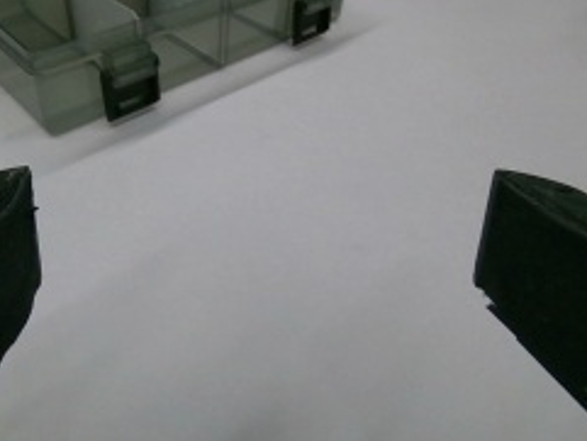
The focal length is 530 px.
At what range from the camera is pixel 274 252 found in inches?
7.31

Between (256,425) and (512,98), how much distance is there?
215mm

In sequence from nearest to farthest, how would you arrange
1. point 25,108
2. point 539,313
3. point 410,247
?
point 539,313, point 410,247, point 25,108

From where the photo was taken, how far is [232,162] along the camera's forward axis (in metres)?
0.217

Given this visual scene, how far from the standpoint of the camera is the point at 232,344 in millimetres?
158

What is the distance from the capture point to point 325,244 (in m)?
0.191

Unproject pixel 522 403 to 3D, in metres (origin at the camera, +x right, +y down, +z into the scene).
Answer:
(0.063, 0.051, 0.159)

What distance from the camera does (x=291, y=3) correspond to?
275 millimetres

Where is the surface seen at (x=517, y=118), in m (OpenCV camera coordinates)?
(0.106, -0.049, 0.266)

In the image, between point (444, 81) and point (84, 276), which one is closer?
point (84, 276)

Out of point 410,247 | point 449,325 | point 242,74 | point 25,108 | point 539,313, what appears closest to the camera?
point 539,313

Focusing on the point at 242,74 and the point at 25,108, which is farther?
the point at 242,74

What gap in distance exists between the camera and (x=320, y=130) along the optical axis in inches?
9.48

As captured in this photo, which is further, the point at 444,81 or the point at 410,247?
the point at 444,81

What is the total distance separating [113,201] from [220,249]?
0.046 m

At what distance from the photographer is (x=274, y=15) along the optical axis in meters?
0.274

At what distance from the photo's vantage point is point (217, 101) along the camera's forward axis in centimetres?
24.7

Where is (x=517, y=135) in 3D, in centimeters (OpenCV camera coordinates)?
(10.1, -4.0, 25.6)

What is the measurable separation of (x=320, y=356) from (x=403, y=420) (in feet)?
0.090

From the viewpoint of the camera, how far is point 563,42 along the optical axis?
1.095 ft

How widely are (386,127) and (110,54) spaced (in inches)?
4.96

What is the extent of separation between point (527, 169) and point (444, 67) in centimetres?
8.5

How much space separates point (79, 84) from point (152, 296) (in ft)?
0.325
